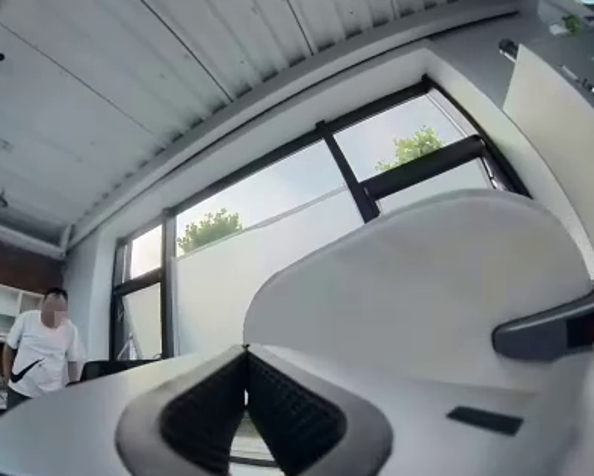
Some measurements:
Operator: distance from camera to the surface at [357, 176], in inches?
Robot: 62.6 inches
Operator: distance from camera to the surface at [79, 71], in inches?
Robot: 34.7 inches
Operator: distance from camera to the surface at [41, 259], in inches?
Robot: 75.2 inches
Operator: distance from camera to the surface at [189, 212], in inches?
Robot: 81.6 inches
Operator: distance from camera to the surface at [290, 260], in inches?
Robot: 61.0 inches
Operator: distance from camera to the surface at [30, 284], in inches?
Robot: 66.0 inches
